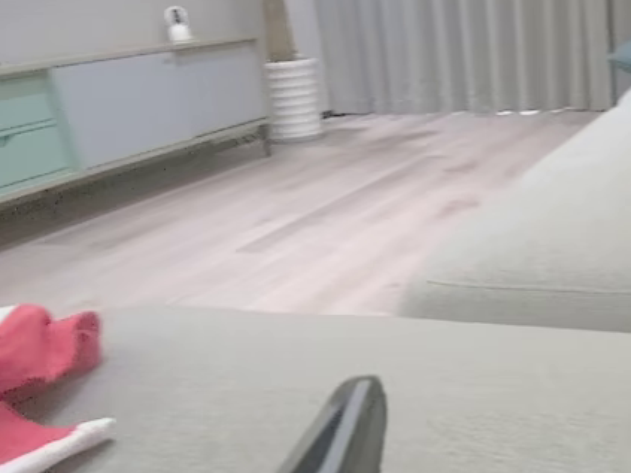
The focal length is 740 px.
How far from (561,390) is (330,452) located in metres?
0.30

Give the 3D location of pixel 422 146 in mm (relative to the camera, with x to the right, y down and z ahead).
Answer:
(455, -385, 3220)

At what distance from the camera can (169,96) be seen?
2980 millimetres

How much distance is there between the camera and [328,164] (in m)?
3.08

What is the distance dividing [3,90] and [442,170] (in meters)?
1.34

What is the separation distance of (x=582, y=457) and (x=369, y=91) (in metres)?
4.14

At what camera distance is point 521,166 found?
2.63 m

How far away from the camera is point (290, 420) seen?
0.39 meters

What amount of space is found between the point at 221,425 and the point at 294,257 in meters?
1.58

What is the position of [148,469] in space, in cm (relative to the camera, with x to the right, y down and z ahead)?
(-7.9, 11.2, 37.5)

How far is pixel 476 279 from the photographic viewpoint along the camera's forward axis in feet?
2.21

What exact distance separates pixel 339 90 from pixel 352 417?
4.42 meters

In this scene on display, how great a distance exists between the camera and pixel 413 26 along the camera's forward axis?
407.0cm

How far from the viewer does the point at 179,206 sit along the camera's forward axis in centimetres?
272.3

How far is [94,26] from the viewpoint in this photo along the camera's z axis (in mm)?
3195

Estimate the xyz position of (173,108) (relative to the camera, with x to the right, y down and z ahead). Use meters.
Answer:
(-0.486, -0.453, 2.990)

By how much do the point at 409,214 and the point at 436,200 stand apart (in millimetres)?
169

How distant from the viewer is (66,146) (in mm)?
2641
